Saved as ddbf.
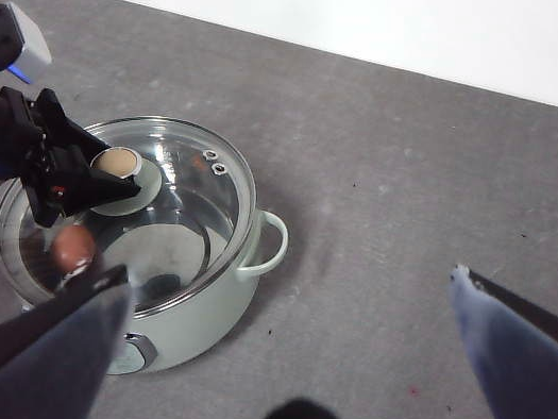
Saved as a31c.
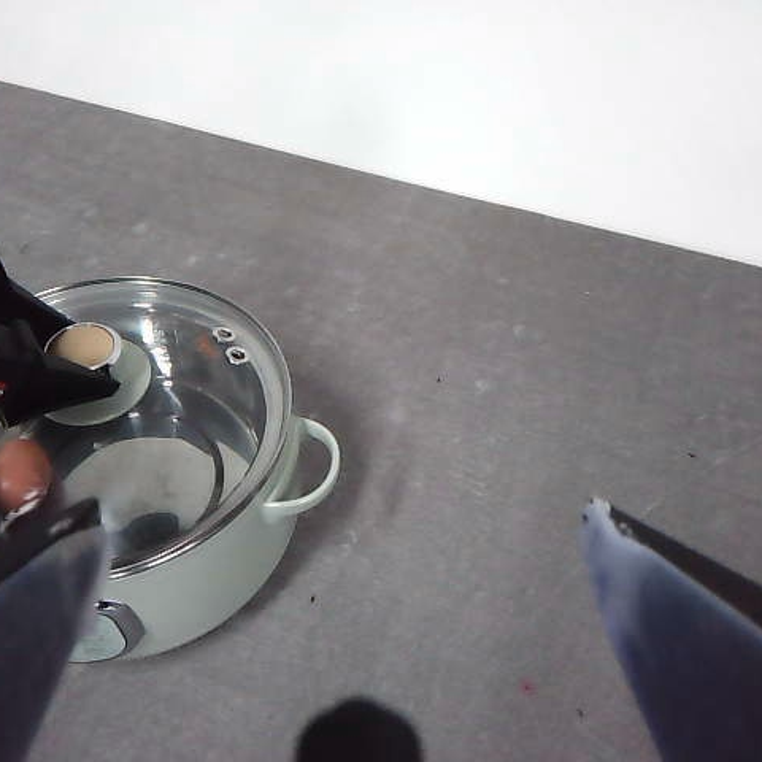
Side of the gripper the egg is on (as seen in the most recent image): left
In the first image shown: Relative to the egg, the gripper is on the right.
